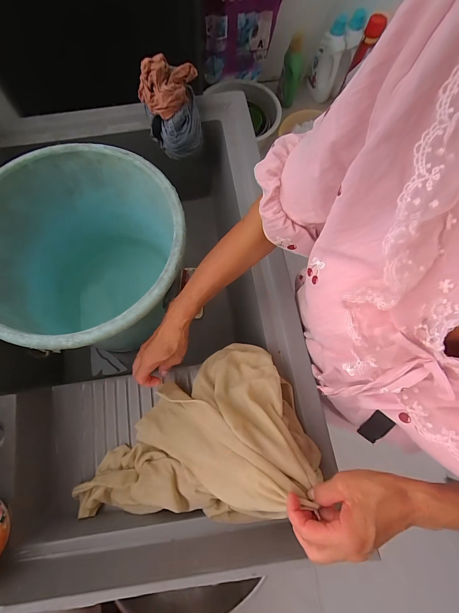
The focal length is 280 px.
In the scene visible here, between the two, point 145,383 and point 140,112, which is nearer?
point 145,383

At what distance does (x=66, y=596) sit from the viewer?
0.290 m

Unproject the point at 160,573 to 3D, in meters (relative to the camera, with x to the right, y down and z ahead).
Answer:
(-0.083, 0.315, 0.316)

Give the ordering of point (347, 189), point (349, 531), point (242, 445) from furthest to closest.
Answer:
1. point (242, 445)
2. point (349, 531)
3. point (347, 189)

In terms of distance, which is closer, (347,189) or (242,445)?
(347,189)

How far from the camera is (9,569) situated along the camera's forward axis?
1.083ft

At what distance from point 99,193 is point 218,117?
0.963 feet

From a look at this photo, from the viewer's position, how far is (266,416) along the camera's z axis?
36.5cm

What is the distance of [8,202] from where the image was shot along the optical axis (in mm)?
435

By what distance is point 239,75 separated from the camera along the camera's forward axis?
115.1 centimetres

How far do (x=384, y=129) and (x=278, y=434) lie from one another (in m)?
0.323

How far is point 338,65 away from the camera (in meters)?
1.205

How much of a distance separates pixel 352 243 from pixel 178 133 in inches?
17.11

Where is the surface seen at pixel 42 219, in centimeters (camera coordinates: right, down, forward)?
(-35.4, -16.3, 49.7)

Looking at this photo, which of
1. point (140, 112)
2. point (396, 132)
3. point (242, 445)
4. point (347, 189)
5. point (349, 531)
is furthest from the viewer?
point (140, 112)

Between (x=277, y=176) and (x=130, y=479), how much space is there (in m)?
0.458

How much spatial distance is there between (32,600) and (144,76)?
76.0 centimetres

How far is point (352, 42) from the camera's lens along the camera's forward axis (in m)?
1.129

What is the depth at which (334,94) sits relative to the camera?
4.413 feet

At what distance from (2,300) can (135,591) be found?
446 millimetres

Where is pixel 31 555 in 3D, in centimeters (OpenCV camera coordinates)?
(-26.6, 33.4, 34.7)

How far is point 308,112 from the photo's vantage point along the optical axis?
1203 millimetres

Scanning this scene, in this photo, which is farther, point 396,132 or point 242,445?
point 242,445
